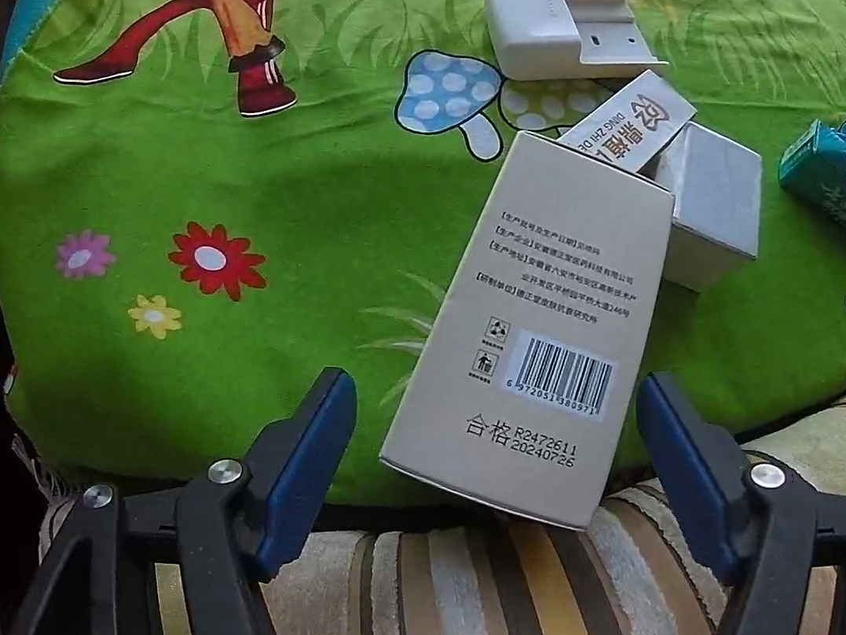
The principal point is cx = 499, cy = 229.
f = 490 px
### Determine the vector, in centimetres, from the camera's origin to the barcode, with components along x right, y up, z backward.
(1.6, -3.0, -10.9)

